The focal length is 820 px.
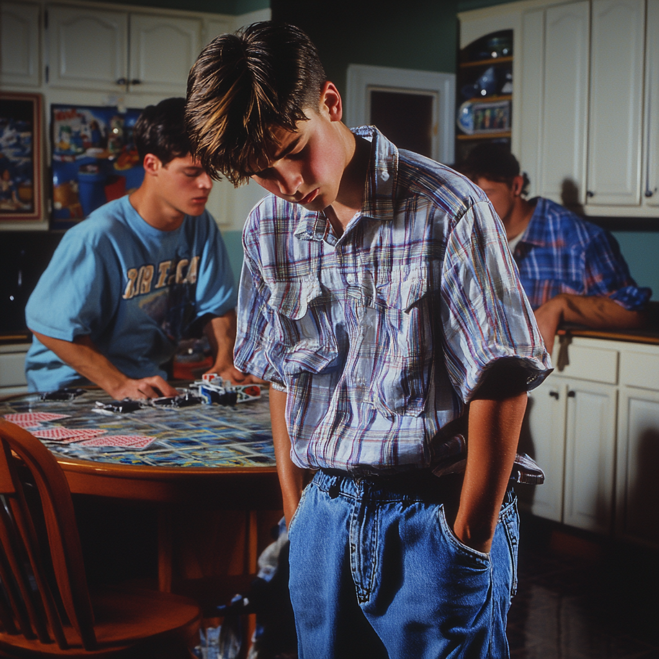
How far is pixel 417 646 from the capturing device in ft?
3.47

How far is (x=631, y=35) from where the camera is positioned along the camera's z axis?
3.81 m

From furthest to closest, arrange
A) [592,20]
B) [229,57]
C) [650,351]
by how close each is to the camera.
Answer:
[592,20] > [650,351] > [229,57]

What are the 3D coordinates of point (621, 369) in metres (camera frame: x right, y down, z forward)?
(1.22, 0.17, 3.40)

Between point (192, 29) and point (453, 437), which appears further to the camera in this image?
point (192, 29)

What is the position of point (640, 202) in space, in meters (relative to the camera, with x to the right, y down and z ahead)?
(1.46, -0.60, 3.84)

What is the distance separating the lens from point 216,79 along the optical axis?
3.18 feet

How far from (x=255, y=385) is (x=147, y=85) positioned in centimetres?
257

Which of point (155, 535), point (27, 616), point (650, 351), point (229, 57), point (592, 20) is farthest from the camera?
point (592, 20)

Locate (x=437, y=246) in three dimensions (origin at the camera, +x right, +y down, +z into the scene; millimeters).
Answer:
(133, -102, 1011)

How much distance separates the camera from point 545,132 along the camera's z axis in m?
4.20

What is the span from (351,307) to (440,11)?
4225 millimetres

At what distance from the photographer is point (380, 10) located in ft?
15.4

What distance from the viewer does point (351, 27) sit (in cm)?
460

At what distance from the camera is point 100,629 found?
1680mm

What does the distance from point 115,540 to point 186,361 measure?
7.36 feet

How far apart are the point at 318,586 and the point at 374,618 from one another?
0.30 ft

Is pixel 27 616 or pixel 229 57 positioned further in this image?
pixel 27 616

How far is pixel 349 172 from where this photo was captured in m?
1.08

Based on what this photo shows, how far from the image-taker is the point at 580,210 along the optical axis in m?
4.09

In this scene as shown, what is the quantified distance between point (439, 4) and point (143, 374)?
10.8 ft

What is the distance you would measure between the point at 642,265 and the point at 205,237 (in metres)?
2.43
